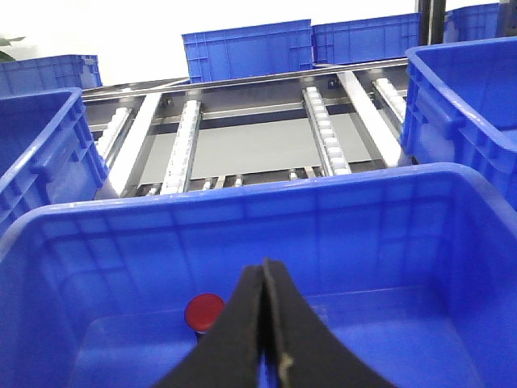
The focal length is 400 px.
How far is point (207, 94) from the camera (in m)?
1.02
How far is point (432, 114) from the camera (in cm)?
54.5
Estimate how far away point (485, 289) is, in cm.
34.5
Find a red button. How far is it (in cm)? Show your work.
Position in the image: (205, 307)
Opposite edges: (191, 327), (213, 294)
Span in the image = √((213 - 191)² + (327 - 294)²) = 40 px
Real span ≈ 3.6 cm
Distance from the camera = focal length · real span / span in the image = 400 · 3.6 / 40 = 36.0 cm
